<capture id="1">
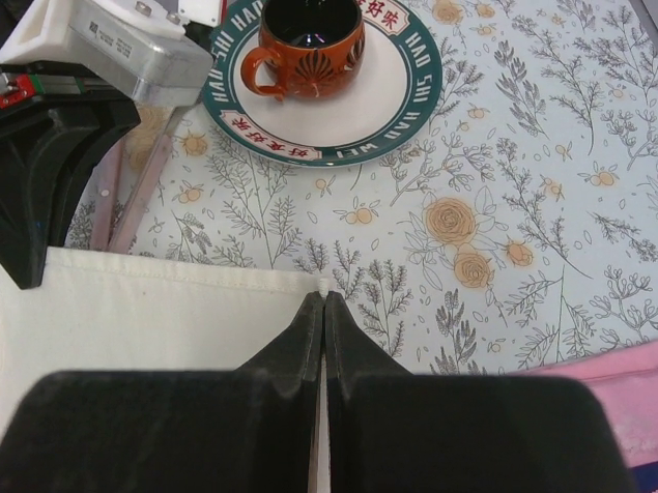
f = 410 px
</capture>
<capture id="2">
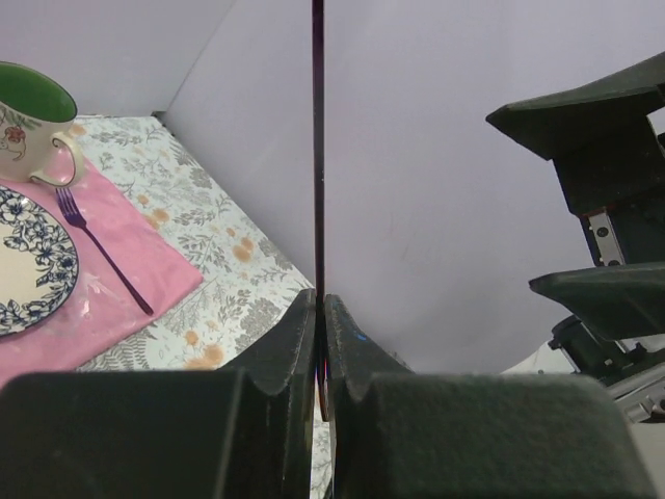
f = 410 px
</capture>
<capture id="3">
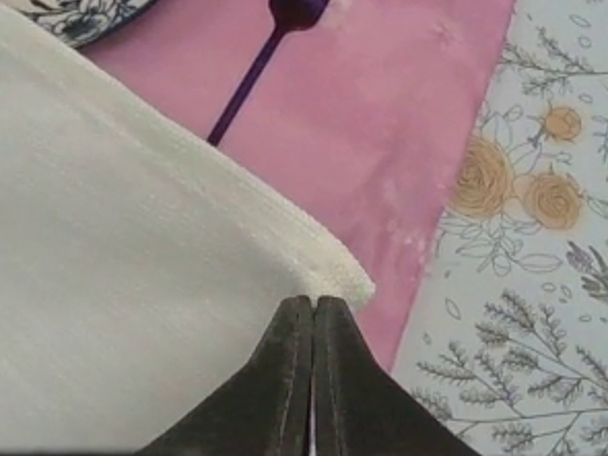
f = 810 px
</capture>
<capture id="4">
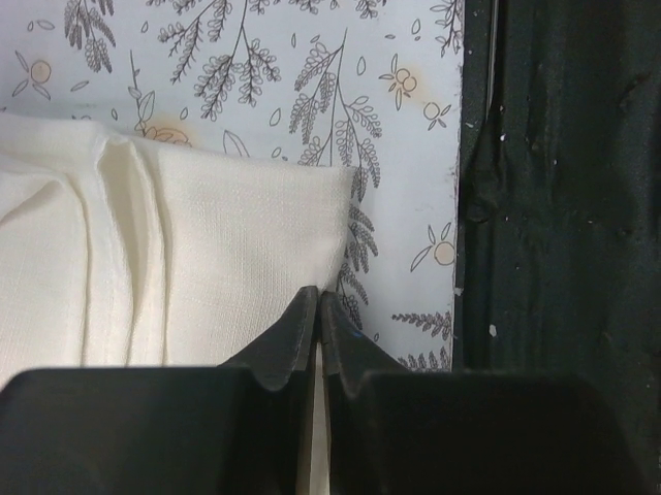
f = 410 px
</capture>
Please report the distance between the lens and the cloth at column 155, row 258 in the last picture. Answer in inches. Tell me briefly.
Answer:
6.2 inches, roughly.
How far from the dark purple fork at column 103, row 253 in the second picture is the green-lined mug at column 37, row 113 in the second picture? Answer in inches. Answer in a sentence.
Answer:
It's about 7.7 inches.
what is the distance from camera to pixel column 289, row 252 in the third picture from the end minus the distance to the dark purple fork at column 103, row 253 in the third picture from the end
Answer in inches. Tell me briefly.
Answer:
14.3 inches behind.
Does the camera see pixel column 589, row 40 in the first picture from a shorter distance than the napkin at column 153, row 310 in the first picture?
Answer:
nope
